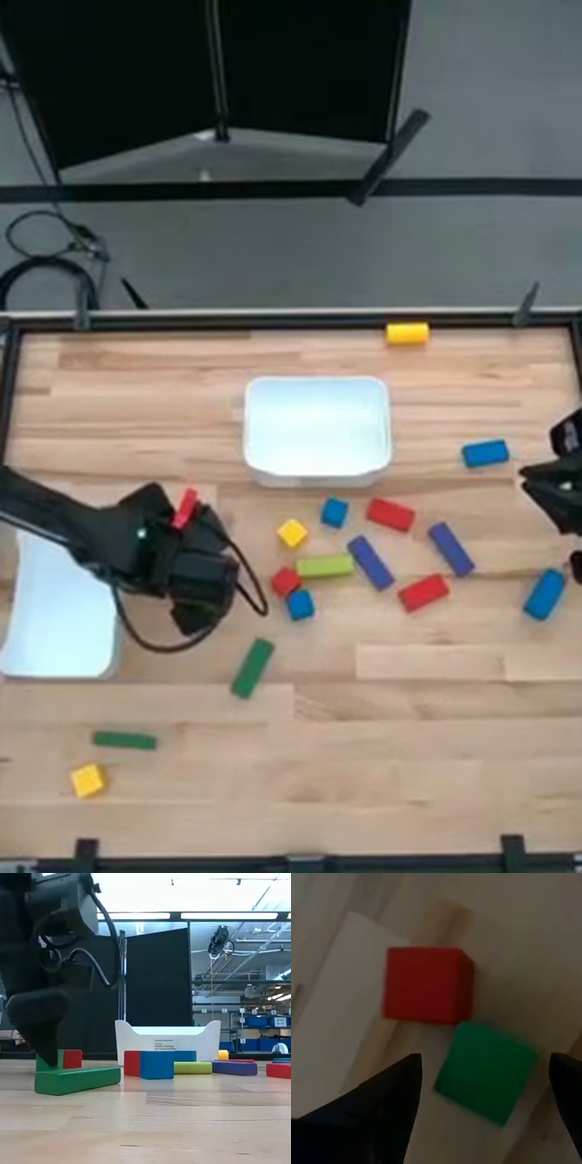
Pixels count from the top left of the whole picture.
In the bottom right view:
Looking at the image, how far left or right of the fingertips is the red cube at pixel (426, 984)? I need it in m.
Left: 0.024 meters.

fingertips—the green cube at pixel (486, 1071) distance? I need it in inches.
0.4 inches.

